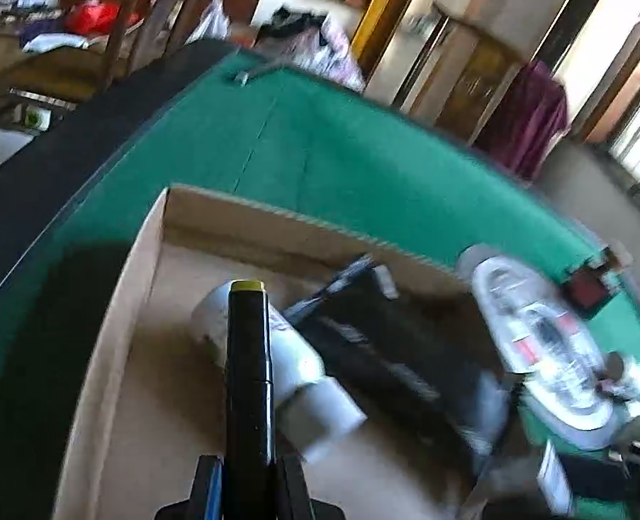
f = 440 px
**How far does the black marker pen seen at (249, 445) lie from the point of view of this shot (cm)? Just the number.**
10.5

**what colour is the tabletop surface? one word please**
green

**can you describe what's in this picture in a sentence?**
a gripper holds a black pen-like object over an open cardboard box with a white bottle and a black packet inside, on a green-topped table in a cluttered room.

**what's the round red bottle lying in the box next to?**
the bottle is white, and it's next to a black packet

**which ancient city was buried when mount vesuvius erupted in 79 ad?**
pompeii

